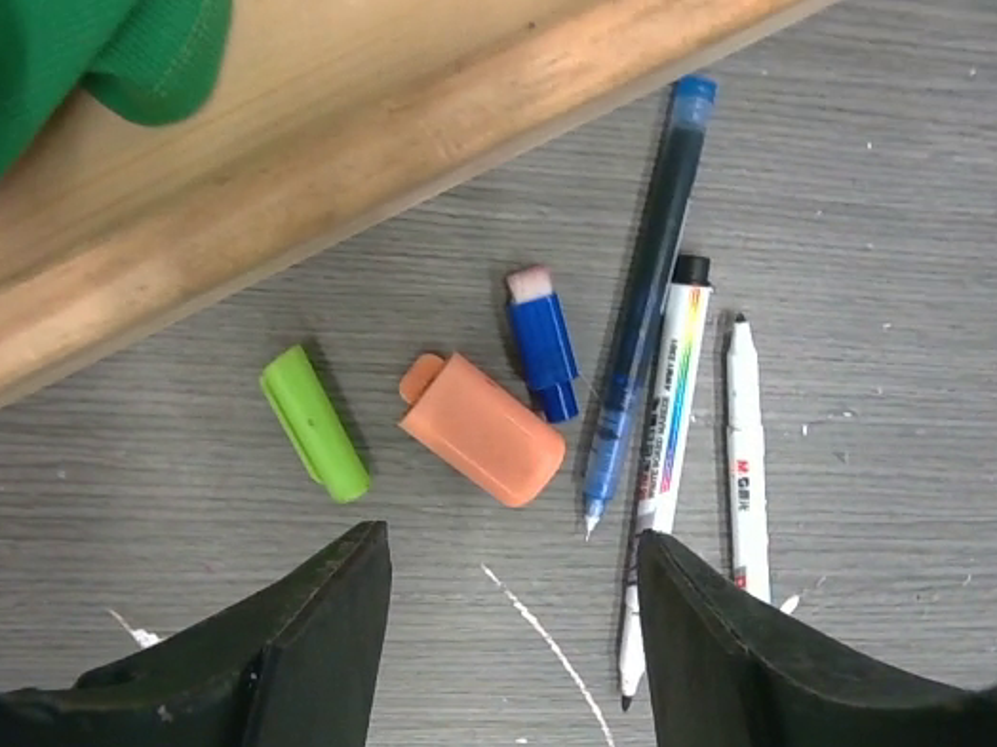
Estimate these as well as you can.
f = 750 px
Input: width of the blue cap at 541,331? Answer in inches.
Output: Approx. 0.5 inches.
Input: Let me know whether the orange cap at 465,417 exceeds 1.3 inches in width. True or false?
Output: False.
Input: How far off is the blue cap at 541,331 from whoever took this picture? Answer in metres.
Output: Approx. 0.189 metres.
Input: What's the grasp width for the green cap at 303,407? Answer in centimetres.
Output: Approx. 1.4 centimetres.
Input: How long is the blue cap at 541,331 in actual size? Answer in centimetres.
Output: Approx. 3.3 centimetres.
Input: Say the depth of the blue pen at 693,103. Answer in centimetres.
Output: Approx. 18.5 centimetres.
